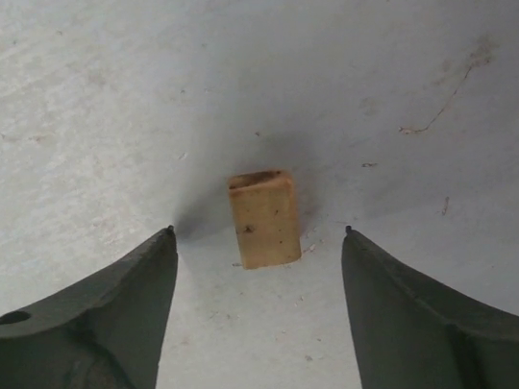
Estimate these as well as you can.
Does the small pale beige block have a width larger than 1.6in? no
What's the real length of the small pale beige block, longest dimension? 1.3in
